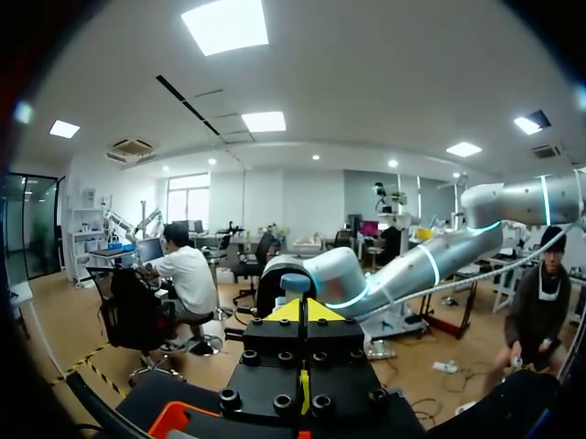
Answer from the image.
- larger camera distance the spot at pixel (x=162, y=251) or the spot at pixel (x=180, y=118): the spot at pixel (x=180, y=118)
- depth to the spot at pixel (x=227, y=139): 3.08 metres
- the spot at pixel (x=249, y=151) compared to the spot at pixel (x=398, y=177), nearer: the spot at pixel (x=249, y=151)
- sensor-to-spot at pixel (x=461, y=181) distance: 3.20 metres
